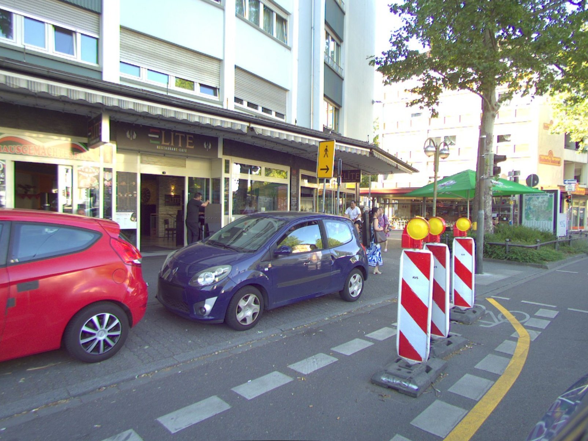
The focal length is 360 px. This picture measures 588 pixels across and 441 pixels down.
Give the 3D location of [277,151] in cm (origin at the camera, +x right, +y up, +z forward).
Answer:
(-63, 244, 1333)

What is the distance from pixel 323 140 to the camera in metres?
9.10

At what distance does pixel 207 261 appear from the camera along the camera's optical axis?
463cm

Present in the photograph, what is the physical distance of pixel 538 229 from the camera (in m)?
13.4

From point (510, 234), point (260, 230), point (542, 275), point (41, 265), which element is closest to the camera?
point (41, 265)

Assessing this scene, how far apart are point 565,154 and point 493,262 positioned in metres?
28.1

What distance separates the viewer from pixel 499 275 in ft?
29.4

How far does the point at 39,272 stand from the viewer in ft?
10.3

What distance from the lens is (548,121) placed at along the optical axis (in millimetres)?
30596

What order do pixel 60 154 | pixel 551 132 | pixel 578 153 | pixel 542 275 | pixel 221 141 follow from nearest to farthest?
pixel 60 154, pixel 542 275, pixel 221 141, pixel 551 132, pixel 578 153

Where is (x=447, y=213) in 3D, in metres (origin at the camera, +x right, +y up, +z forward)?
(15.53, 0.72, 37.85)

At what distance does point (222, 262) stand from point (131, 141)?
242 inches

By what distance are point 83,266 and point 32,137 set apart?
19.9ft

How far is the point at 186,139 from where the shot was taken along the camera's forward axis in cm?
1023

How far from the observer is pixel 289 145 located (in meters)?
12.6

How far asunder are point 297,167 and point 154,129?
239 inches

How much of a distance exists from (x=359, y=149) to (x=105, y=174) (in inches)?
311

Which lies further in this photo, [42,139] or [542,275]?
[542,275]

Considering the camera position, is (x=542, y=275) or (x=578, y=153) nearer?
(x=542, y=275)

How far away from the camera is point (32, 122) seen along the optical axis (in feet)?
25.2

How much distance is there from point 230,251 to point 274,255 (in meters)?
0.60

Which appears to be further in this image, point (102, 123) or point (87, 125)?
point (87, 125)

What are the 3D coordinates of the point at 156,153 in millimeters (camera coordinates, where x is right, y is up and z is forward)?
(-4004, 1884, 10397)
